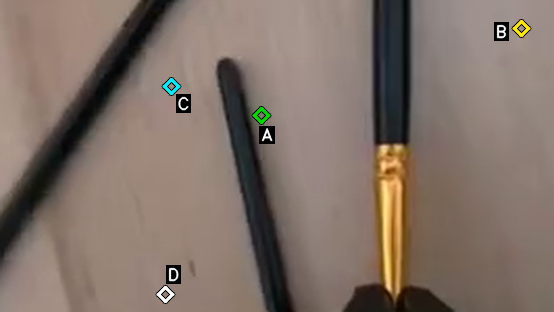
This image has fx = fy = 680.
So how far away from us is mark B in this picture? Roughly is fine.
About 4 in.
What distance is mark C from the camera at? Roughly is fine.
About 5 in.
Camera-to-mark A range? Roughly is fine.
About 5 in.
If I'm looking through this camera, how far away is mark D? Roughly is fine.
About 5 in.
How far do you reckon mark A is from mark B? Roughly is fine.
About 2 in.
